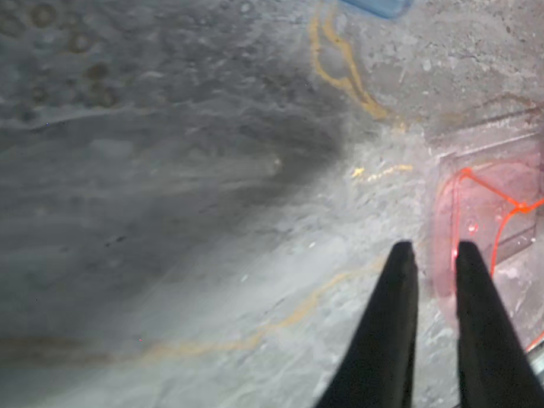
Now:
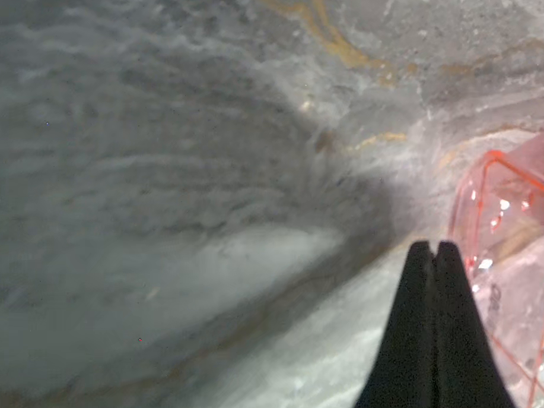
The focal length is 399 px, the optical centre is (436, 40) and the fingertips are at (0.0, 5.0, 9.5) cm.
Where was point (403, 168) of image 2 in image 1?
[411, 192]
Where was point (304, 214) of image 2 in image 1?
[342, 224]
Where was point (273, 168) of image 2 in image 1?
[324, 191]
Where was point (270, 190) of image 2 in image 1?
[321, 206]
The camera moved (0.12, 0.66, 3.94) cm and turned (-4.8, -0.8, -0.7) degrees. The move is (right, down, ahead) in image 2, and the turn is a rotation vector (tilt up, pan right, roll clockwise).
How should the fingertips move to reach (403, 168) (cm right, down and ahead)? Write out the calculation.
Match in image 1: (411, 192)
Lens distortion: small, but non-square pixels can throw off triangulation
Depth by eye ~ 9.8 cm
Right of the camera ~ -0.8 cm
Down from the camera ~ 3.0 cm
From the fingertips = (right, down, depth) - fingertips = (-0.8, 3.0, 9.8) - (0.0, 5.0, 9.5) = (-0.8, -2.0, 0.3) cm
Between the fingers? maybe
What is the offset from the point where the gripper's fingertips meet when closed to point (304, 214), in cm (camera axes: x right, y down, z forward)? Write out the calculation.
Match in image 1: (342, 224)
Lens distortion: small
Without the rotation = (342, 224) rotated by (4.8, 0.8, 0.7) degrees = (349, 183)
Parallax in x = 349 - 304 = 45 px
Pixels from centre = 349 - 436 = -87 px
Depth = (focal length * move right - pixels from centre * move ahead) / parallax = (399 * 0.12 - (-87) * 3.94) / 45 = (47.88 - (-342.78)) / 45 = 390.66 / 45 = 8.7 cm
Right of the camera ~ -2.9 cm
Down from the camera ~ 3.5 cm
From the fingertips = (right, down, depth) - fingertips = (-2.9, 3.5, 8.7) - (0.0, 5.0, 9.5) = (-2.9, -1.5, -0.8) cm
Between the fingers? maybe
